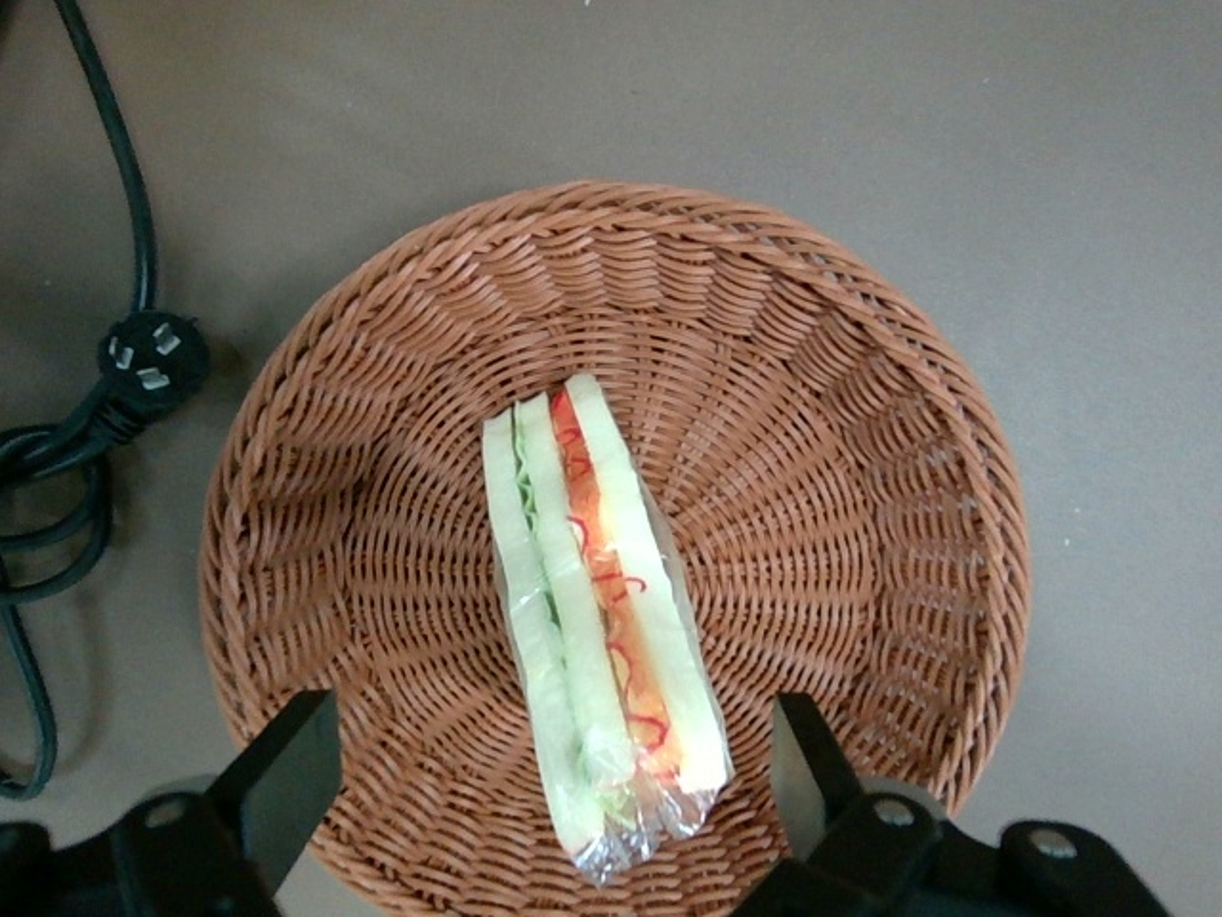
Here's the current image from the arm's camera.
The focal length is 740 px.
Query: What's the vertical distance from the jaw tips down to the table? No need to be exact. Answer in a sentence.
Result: I'd estimate 15 cm.
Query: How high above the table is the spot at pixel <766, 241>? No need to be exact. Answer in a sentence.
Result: Its height is 5 cm.
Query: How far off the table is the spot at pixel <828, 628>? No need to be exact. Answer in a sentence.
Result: It's 2 cm up.
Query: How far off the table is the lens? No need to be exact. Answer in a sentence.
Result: It's 30 cm up.
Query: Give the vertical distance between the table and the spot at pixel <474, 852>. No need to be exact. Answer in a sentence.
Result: Its height is 3 cm.
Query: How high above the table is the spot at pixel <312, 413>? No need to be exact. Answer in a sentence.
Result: Its height is 4 cm.
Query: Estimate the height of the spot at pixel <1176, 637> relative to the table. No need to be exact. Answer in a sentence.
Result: Its height is 0 cm.
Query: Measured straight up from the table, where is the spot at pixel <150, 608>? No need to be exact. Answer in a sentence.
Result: Its height is 0 cm.
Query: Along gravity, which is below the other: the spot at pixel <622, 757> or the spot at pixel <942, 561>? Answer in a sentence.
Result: The spot at pixel <942, 561> is lower.
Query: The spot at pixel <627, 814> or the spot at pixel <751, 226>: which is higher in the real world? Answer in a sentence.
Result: The spot at pixel <627, 814> is higher.
